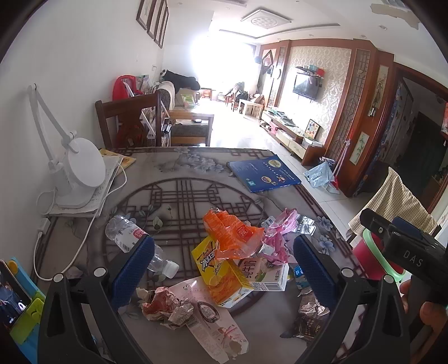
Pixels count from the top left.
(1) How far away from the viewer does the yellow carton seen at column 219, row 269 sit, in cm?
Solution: Roughly 26.0cm.
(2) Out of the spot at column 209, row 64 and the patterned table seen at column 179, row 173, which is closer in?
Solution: That would be the patterned table seen at column 179, row 173.
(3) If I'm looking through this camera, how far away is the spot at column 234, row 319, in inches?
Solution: Close to 9.6in.
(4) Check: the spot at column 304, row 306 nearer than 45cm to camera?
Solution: yes
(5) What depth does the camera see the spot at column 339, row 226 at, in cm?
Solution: Estimated at 156.0cm.
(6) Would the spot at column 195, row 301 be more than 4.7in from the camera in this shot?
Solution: yes
